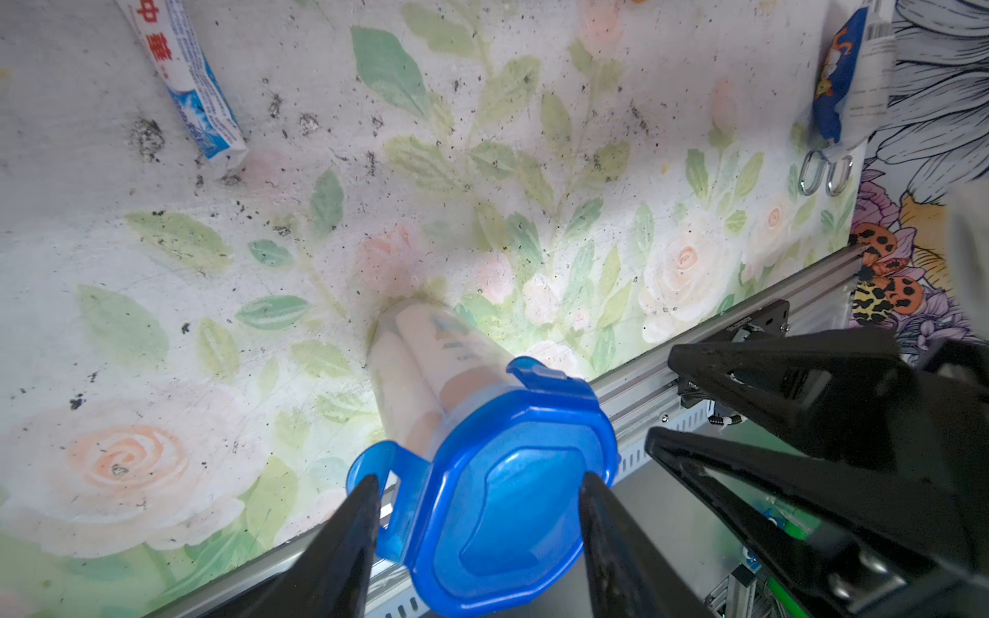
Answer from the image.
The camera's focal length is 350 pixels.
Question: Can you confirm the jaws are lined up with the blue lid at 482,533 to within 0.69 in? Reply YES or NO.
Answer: NO

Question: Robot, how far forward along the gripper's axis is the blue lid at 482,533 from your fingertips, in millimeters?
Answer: 8

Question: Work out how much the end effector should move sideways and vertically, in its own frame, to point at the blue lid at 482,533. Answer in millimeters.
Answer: 1 to the left; 30 down

